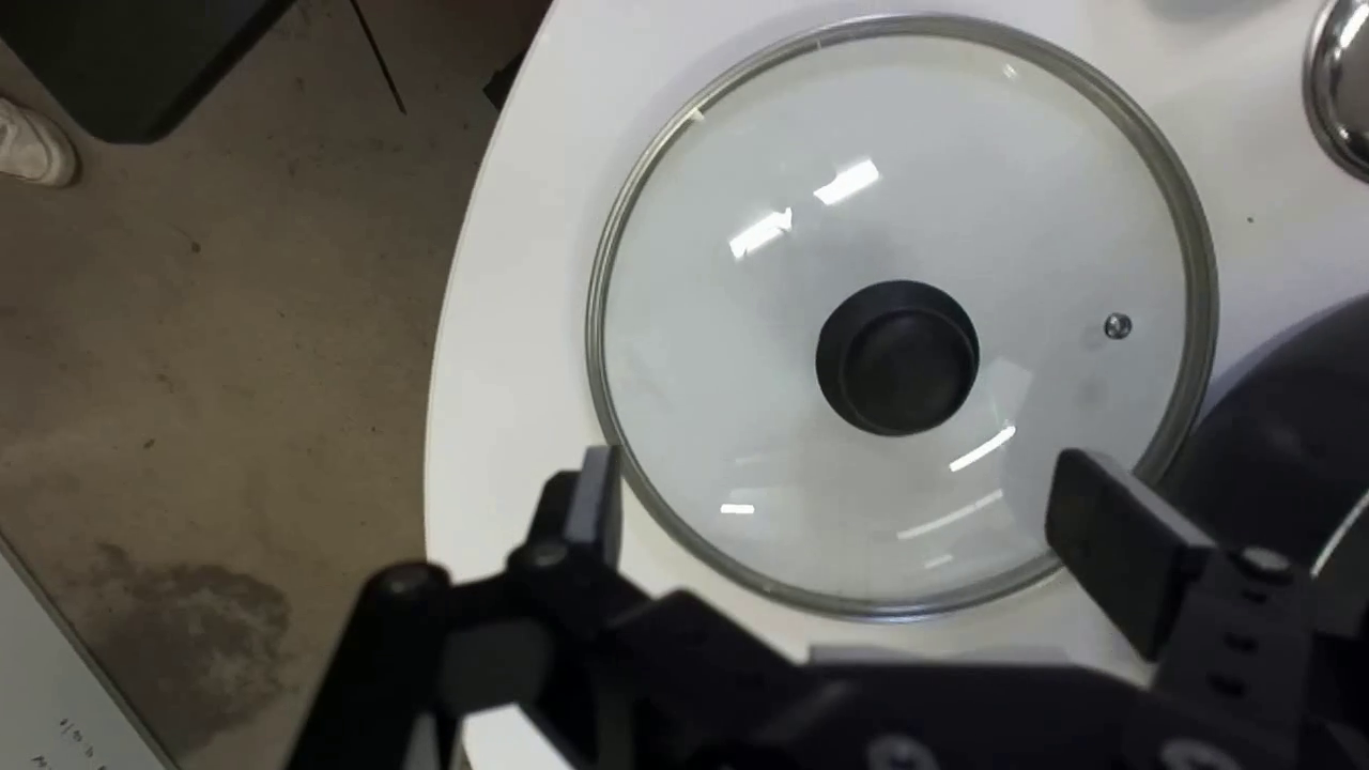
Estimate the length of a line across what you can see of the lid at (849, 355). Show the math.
Real span: about 25.7 cm
Opposite edges: (662, 523), (1132, 102)
Span in the image = sqrt((1132 - 662)^2 + (523 - 102)^2) = 631 px
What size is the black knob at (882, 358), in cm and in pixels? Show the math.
Real span: about 5.6 cm
Opposite edges: (816, 358), (978, 358)
Span in the image = 978 - 816 = 162 px
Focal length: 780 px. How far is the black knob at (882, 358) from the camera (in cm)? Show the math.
Depth = focal length * real span / span in the image = 780 * 5.6 / 162 = 27.0 cm
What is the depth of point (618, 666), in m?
0.092
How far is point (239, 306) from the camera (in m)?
1.179
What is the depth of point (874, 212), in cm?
32.4
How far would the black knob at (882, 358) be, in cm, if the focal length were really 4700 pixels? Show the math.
Depth = focal length * real span / span in the image = 4700 * 5.6 / 162 = 162.5 cm
